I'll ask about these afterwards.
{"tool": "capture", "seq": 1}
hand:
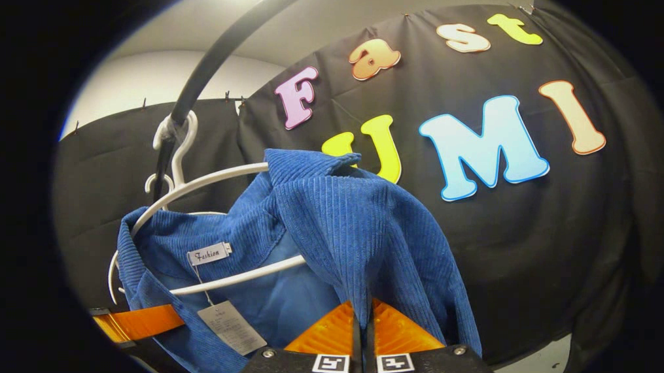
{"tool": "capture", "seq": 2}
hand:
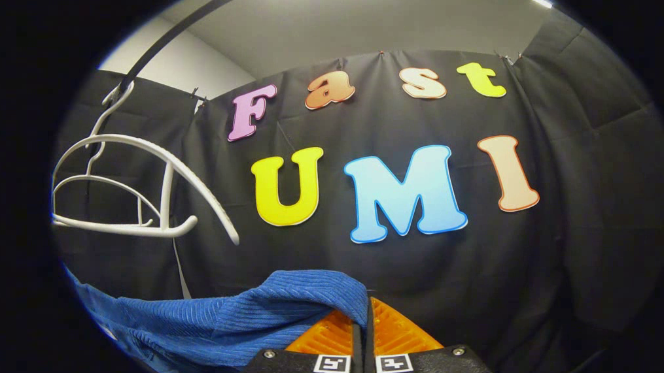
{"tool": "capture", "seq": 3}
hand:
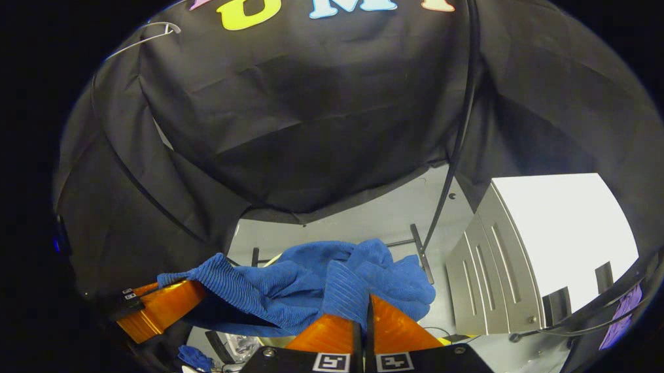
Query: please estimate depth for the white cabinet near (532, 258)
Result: 21.5 cm from the camera.
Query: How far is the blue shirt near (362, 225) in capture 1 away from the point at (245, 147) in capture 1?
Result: The distance is about 119.6 cm.
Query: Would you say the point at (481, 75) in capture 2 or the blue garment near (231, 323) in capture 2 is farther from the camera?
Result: Farther: the point at (481, 75) in capture 2
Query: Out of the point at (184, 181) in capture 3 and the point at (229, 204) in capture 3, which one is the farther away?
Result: The point at (229, 204) in capture 3, it's more distant.
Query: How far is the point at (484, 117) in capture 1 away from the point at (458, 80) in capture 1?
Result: ~20.2 cm
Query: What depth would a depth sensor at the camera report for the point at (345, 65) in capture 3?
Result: Its depth is about 74.6 cm.
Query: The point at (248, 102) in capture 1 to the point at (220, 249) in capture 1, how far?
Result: They're about 135.8 cm apart.
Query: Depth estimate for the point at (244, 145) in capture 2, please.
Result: Roughly 93.3 cm from the viewpoint.
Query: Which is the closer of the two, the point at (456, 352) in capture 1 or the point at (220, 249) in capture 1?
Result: The point at (456, 352) in capture 1 is closer to the camera.
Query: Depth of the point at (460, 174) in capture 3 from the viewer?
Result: 119.5 cm, roughly.
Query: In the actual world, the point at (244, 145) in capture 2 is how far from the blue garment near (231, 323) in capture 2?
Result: Around 94.2 cm.
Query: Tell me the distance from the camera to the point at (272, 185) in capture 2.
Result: 82.3 cm.
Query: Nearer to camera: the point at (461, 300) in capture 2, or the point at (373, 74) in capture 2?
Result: The closer one is the point at (461, 300) in capture 2.
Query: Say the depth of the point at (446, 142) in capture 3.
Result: Approximately 109.2 cm.
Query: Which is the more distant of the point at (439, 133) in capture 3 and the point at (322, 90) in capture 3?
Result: The point at (439, 133) in capture 3 is deeper.
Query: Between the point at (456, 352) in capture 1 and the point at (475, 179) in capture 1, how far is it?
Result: Best guess: 66.7 cm.
